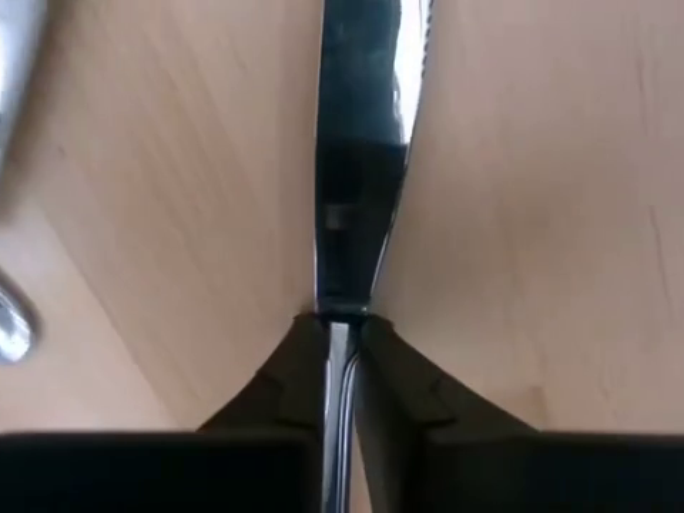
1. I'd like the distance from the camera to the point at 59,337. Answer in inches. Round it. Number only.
4
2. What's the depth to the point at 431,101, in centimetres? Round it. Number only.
8
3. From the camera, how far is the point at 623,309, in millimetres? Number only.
103
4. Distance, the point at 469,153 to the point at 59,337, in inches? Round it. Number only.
4
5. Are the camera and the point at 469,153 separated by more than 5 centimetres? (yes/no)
Yes
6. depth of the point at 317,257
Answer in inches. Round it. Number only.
4
